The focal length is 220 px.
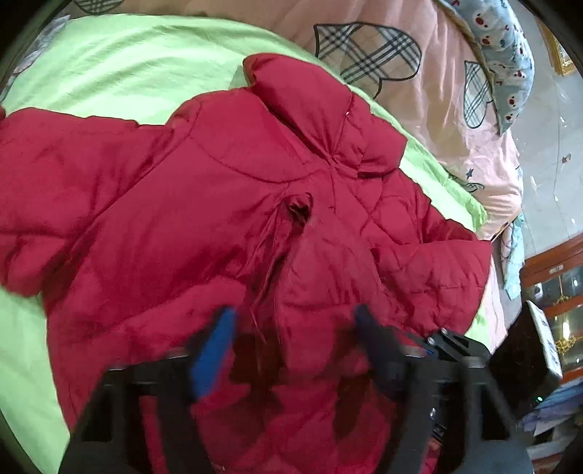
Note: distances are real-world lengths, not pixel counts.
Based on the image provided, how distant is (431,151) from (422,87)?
0.230 m

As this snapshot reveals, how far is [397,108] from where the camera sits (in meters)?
0.453

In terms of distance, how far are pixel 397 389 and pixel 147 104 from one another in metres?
0.389

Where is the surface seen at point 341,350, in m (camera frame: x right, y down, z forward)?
(0.029, 0.063, 0.125)

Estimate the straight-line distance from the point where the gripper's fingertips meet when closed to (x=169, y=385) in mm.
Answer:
87

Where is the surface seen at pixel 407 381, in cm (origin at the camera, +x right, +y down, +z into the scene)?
(4.0, 4.7, 6.1)

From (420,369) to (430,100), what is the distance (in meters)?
0.613

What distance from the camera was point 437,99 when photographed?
1.293 ft

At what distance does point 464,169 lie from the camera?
0.586m

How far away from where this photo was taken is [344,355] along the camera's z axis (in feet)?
0.407

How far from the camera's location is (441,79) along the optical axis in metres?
0.337

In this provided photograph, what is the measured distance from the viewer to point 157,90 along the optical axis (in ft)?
0.773

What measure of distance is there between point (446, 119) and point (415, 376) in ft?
2.178

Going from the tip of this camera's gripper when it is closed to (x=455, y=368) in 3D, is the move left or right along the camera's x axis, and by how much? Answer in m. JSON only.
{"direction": "right", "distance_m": 0.061}

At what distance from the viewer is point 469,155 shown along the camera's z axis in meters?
0.527

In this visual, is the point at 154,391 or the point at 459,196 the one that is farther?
the point at 459,196

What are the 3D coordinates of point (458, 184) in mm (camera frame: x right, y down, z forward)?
(618, -229, 654)

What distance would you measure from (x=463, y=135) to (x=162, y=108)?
73.9 centimetres

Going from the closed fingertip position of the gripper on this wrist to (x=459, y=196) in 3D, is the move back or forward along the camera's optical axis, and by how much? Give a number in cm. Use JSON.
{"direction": "forward", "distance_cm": 54.0}

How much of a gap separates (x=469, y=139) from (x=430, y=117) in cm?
17.0

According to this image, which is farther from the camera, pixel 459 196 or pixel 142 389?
pixel 459 196

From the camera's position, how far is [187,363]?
0.218 ft

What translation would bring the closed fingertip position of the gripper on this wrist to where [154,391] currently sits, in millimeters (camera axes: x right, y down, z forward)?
(-45, 13, -78)

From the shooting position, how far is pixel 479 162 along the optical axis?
0.537 m

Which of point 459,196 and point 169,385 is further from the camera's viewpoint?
point 459,196
